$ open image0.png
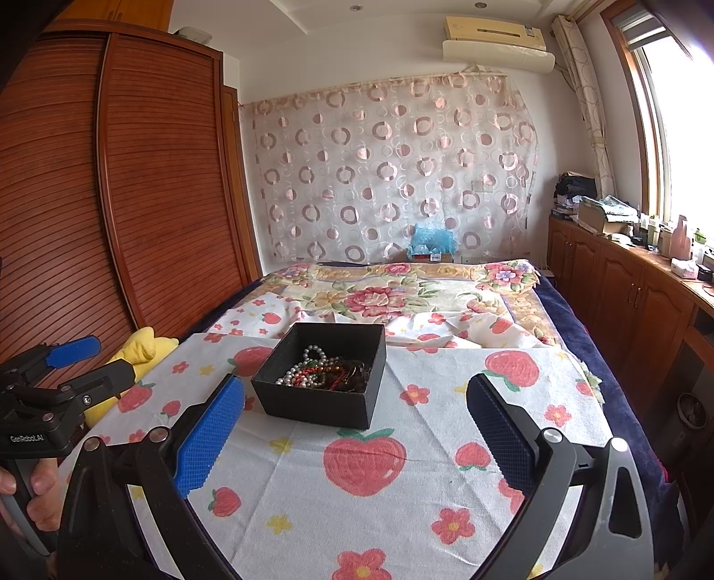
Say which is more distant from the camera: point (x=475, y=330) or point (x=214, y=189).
Point (x=214, y=189)
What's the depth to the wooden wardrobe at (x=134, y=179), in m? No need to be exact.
0.68 metres
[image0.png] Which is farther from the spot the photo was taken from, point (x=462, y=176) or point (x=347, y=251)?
Point (x=347, y=251)
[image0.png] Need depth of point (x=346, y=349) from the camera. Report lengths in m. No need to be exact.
0.37 metres
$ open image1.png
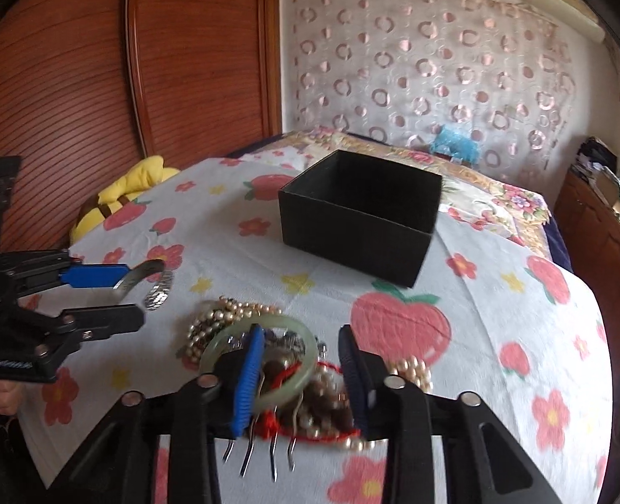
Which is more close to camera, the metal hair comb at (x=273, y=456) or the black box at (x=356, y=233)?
The metal hair comb
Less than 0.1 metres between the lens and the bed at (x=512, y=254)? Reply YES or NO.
NO
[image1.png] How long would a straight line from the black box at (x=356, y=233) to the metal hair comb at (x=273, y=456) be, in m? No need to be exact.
0.16 metres
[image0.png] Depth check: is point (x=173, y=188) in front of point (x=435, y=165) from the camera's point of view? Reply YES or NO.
YES
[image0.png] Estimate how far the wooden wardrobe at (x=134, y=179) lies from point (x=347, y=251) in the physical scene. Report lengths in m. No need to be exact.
1.72 metres
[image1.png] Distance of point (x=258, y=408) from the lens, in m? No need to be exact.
0.10 metres
